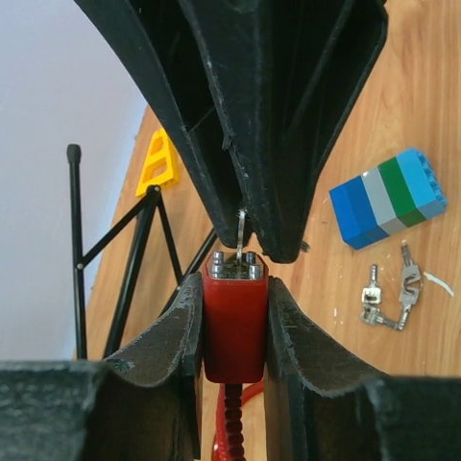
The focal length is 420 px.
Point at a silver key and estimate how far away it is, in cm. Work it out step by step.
Location: (372, 292)
Edge pixels: (372, 265), (372, 303)
Apparent size = 303 - 265 = 38 px
Actual size: about 3.9 cm
Distance = focal length * actual size / apparent size = 420 * 3.9 / 38 = 43.1 cm
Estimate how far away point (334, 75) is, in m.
0.12
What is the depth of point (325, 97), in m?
0.12
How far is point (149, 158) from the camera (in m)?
0.75
